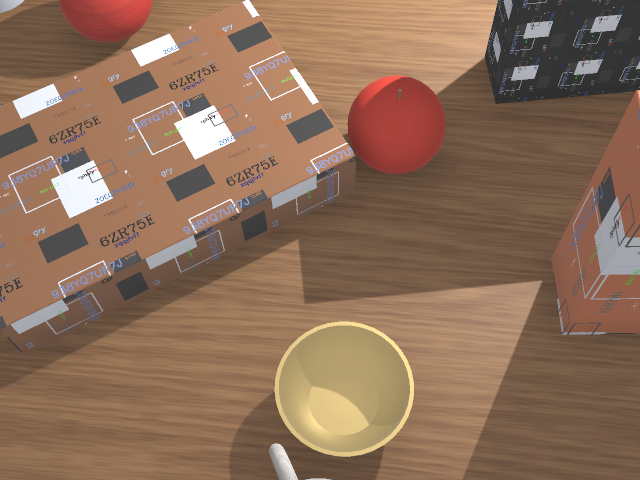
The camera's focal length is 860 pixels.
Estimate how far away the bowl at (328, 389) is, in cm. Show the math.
Real size ≈ 9.9 cm
Endpoints: (275, 389), (413, 389)
Size in pixels = 413 − 275 = 138 px
Distance from the camera = focal length × real size / size in pixels = 860 × 9.9 / 138 = 61.7 cm
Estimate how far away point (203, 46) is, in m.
0.742
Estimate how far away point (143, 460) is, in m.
0.638
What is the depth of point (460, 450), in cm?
63.7
